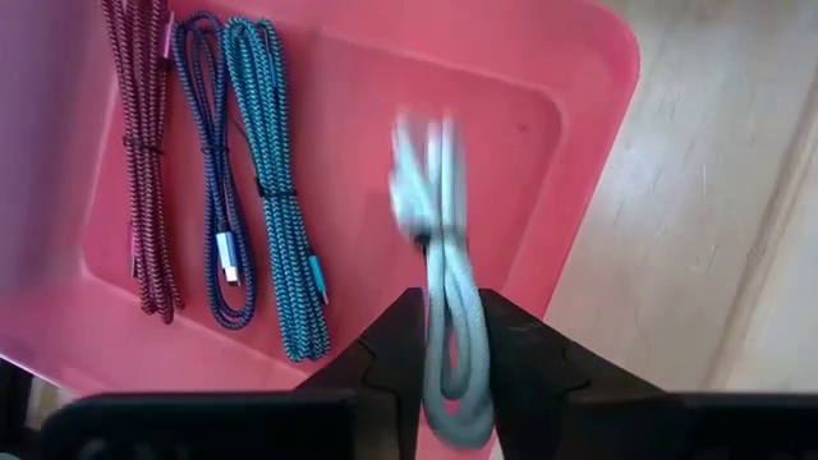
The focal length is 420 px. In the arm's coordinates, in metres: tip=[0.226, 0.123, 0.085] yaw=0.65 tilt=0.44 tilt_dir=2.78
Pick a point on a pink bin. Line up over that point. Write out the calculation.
Pink bin: pixel (561, 141)
Spot straight below the gripper: (450, 306)
Error right in the picture: about 0.036 m
Error up in the picture: about 0.061 m
Picture right, in the arm's axes = (cos(yaw), sin(yaw)) = (cos(0.65), sin(0.65)) = (0.796, 0.605)
Picture up, in the arm's axes = (-sin(yaw), cos(yaw)) = (-0.605, 0.796)
Move = error right * picture right + error up * picture up = 0.036 * (0.796, 0.605) + 0.061 * (-0.605, 0.796) = (-0.008, 0.070) m
Goal = tip + move = (0.226, 0.123) + (-0.008, 0.070) = (0.218, 0.193) m
Length of the move = sqrt((-0.008)^2 + 0.070^2) = 0.070 m
Lined up before the move (within 0.02 m)? 0.070 >= 0.02, so no
